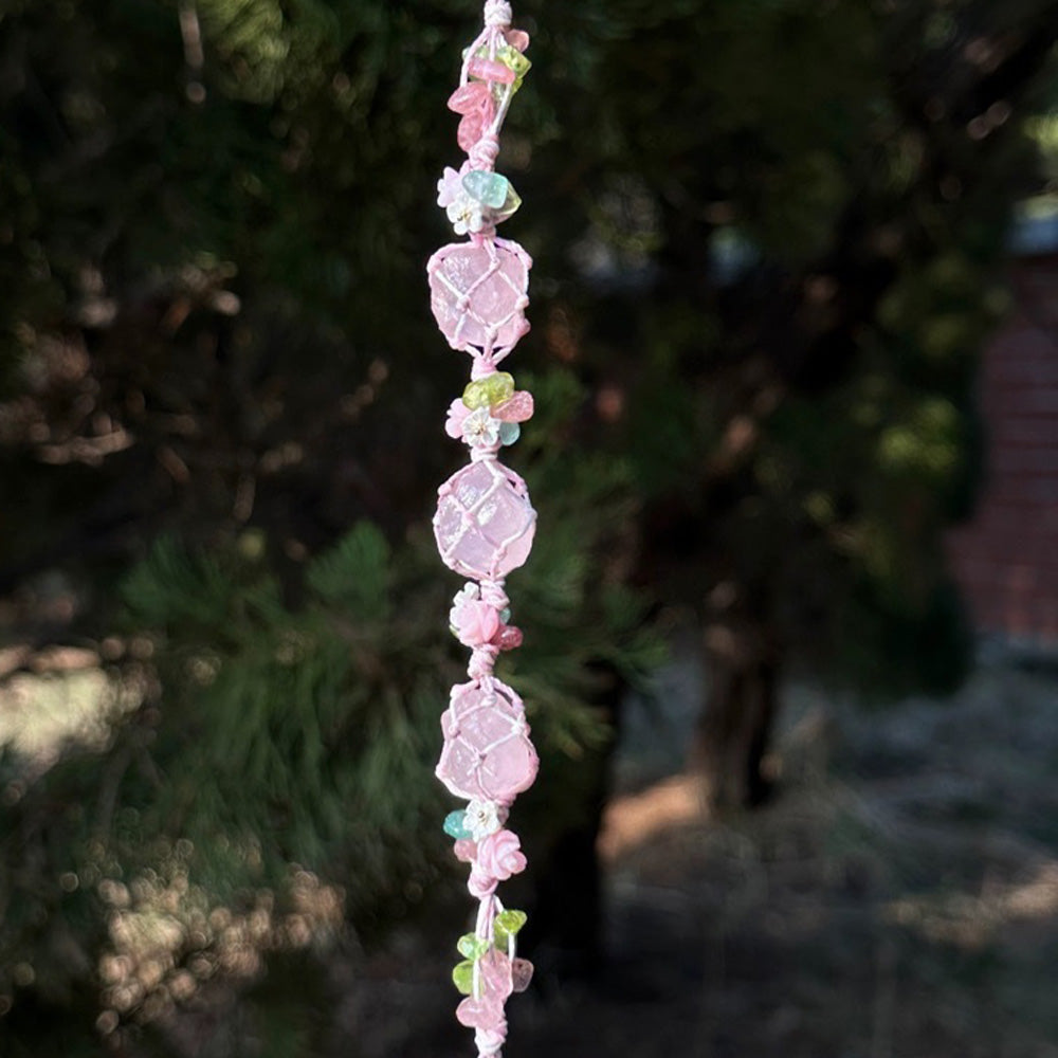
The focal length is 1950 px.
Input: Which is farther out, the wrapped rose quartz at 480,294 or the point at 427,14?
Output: The point at 427,14.
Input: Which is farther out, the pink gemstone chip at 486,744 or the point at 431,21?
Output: The point at 431,21.
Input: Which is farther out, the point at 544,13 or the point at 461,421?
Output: The point at 544,13.
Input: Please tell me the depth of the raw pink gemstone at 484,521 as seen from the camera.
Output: ~30.1cm.
